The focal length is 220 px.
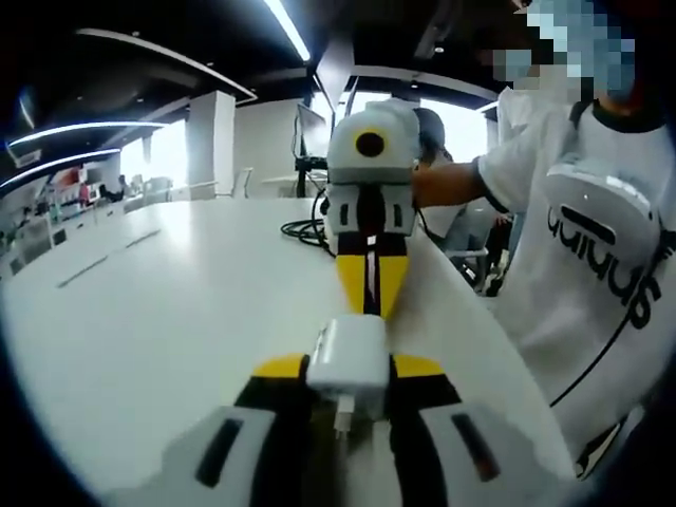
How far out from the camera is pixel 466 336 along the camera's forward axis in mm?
150

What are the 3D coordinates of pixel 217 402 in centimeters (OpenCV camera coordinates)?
(-7.1, 8.5, 8.9)

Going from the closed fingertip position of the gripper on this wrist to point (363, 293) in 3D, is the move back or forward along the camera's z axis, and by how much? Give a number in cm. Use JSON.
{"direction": "forward", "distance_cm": 2.8}

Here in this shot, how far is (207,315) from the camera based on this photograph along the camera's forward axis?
0.531 ft

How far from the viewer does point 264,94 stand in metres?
4.074

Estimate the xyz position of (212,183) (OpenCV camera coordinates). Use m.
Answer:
(-2.274, -1.215, 3.284)

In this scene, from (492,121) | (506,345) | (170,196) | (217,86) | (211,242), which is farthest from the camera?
(492,121)

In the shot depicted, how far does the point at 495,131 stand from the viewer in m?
4.111

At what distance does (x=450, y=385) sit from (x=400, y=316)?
0.107 m

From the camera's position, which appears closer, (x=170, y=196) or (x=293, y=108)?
(x=170, y=196)

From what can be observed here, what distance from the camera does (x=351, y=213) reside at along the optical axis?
192mm

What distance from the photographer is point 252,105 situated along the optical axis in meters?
4.278

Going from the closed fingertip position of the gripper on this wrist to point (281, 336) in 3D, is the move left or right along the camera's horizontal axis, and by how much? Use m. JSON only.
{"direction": "left", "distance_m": 0.042}

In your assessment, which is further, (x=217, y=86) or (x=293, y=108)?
(x=293, y=108)

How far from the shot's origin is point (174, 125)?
12.120 feet

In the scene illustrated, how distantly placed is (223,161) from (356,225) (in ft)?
15.908

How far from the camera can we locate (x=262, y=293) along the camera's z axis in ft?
0.666

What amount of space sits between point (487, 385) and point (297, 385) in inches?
4.72

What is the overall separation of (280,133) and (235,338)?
5443 millimetres

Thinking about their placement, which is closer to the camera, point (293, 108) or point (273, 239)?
point (273, 239)

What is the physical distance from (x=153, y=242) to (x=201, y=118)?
471.2 cm

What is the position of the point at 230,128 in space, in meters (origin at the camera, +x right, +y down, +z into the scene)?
(-2.453, -2.723, 3.870)

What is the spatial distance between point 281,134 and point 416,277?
17.621 feet

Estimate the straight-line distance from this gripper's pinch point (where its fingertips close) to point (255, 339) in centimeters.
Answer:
6.6

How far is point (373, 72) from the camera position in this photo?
3244 mm

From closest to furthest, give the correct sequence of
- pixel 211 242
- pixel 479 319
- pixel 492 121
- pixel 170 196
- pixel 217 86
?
pixel 479 319 < pixel 211 242 < pixel 170 196 < pixel 217 86 < pixel 492 121

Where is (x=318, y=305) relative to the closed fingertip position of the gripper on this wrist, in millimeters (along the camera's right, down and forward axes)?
(-19, -4, 66)
